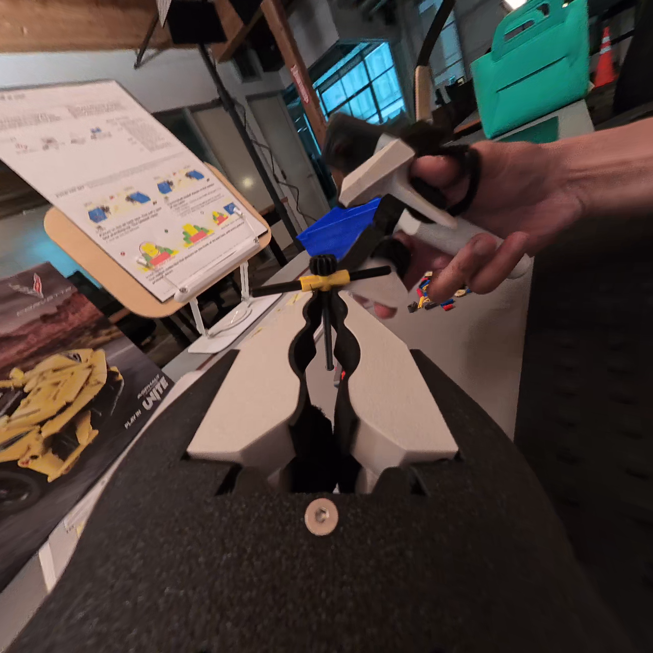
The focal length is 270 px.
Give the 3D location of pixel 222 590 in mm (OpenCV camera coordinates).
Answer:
(-16, 40, 41)

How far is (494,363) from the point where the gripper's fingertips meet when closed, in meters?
0.170

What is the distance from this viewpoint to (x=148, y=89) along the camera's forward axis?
3.471 metres

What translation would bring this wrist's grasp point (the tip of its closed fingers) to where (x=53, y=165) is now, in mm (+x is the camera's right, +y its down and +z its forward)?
(-453, -253, 302)

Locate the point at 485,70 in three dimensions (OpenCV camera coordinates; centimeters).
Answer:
(55.5, -89.2, 95.4)

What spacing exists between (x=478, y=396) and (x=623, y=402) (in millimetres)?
79

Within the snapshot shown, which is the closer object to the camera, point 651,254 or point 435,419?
point 435,419

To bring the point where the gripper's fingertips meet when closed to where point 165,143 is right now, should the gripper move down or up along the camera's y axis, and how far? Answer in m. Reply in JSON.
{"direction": "up", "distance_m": 0.371}

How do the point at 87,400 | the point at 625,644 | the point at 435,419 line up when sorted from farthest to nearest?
the point at 87,400, the point at 435,419, the point at 625,644

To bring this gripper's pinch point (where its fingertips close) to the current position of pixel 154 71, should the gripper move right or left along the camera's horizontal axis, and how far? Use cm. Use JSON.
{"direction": "left", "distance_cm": 220.5}

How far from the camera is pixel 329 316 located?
13.3 cm

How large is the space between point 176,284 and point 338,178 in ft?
15.394

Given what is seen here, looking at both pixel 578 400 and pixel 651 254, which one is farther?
pixel 651 254

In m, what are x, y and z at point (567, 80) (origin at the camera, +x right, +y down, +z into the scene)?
(0.788, -0.805, 0.896)

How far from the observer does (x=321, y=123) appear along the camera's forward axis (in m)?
4.055

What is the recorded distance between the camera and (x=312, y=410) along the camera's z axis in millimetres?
278

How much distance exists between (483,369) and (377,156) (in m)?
0.188

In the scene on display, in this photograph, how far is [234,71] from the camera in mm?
4420

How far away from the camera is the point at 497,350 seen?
24.2 cm

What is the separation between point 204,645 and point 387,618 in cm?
2.5

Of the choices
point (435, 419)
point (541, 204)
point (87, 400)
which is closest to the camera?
point (435, 419)

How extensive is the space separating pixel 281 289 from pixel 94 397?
418mm

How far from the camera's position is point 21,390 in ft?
1.079

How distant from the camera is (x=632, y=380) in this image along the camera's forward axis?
156mm

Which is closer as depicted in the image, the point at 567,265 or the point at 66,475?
the point at 567,265

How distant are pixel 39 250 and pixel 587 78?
4.619 meters

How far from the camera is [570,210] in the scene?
195mm
